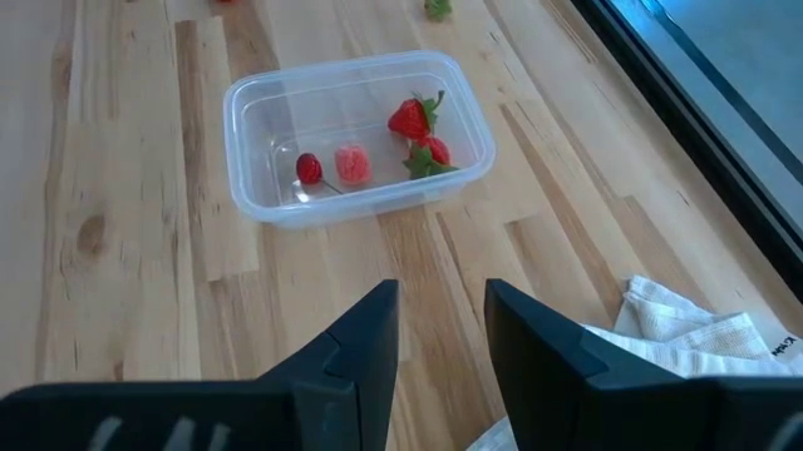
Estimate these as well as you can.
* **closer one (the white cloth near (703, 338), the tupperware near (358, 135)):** white cloth
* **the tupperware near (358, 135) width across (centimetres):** 12.1
